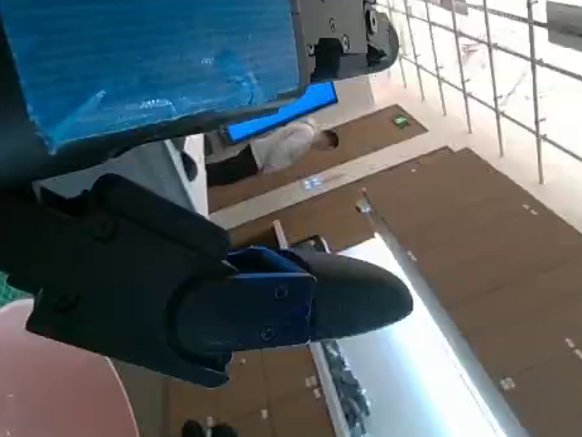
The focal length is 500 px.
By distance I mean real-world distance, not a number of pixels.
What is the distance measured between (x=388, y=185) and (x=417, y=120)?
1217 mm

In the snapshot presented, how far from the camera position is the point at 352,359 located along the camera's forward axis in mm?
2745

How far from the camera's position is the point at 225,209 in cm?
449.2

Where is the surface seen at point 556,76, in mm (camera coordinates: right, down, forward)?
(1784, -956, 3213)

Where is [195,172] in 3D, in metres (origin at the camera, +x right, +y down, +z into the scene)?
(-0.272, -0.132, 1.425)

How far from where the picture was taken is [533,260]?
2773 millimetres

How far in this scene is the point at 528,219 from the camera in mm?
3062

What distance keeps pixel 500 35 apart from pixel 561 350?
2397mm

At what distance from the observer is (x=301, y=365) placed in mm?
2675

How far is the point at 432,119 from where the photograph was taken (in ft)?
15.331

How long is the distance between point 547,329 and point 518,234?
75.0 cm

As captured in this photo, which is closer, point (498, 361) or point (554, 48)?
point (498, 361)

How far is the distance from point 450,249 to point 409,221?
1.385ft

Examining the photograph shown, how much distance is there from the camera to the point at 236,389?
2662 millimetres

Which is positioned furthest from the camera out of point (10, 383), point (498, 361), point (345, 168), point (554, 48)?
point (345, 168)

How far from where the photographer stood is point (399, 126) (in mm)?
4743

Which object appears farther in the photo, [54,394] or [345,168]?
[345,168]

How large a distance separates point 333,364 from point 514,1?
105.91 inches

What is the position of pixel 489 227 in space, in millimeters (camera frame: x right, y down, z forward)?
(1268, 61, 3110)

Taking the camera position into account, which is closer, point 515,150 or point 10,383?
point 10,383

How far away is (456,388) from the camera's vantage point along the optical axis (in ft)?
7.917

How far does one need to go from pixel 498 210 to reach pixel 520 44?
1219 mm

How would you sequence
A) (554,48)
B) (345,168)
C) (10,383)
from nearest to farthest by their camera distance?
(10,383) < (554,48) < (345,168)
